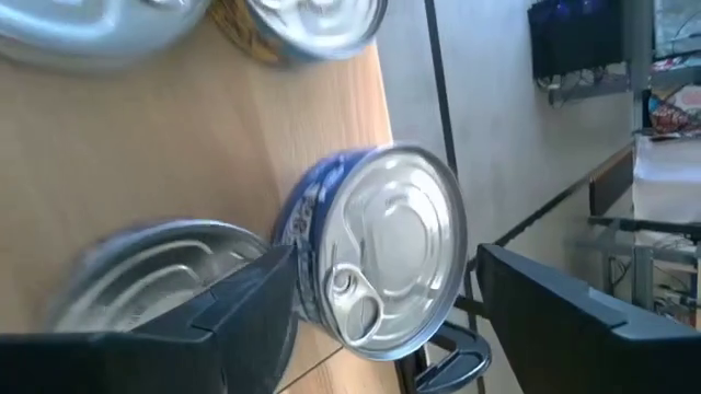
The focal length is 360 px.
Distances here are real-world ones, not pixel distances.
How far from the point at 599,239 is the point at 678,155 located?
4.873 feet

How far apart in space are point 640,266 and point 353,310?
360.3cm

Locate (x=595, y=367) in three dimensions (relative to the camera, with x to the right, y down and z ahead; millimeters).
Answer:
(41, 29, 61)

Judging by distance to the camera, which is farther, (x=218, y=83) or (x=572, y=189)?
(x=572, y=189)

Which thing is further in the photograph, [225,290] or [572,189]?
[572,189]

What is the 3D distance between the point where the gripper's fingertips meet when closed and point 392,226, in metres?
0.036

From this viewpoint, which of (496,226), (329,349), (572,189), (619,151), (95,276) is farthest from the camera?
(619,151)

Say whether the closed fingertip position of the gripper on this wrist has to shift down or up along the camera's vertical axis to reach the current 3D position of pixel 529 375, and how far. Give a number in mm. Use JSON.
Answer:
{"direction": "down", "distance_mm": 22}

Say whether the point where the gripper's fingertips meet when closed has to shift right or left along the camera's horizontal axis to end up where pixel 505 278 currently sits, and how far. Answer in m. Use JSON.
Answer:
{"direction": "right", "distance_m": 0.026}

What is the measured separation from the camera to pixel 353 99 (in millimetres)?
206

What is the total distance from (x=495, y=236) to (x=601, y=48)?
1248 mm

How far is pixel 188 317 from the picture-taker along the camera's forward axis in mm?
63

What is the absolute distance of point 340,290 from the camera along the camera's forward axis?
131 millimetres

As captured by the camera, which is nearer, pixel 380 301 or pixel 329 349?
pixel 380 301

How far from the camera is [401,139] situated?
5.039 feet

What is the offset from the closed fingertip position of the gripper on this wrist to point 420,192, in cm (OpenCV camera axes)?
(1.6, -2.1, 4.4)

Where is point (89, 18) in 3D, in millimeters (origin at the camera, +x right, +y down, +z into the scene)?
(-80, -54, 105)

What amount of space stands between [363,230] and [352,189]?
1.7 centimetres

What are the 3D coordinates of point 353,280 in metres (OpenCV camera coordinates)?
(-0.002, 0.031, 0.134)

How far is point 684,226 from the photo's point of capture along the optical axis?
9.047 ft

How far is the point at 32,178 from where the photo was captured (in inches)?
4.65

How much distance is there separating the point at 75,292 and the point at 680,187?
4.776m

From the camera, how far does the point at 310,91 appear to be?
0.187 meters

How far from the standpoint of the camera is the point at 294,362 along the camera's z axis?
0.623 feet

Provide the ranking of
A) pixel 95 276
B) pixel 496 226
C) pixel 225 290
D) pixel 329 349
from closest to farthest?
pixel 225 290, pixel 95 276, pixel 329 349, pixel 496 226

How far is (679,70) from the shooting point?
2.204m

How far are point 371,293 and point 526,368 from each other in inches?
2.56
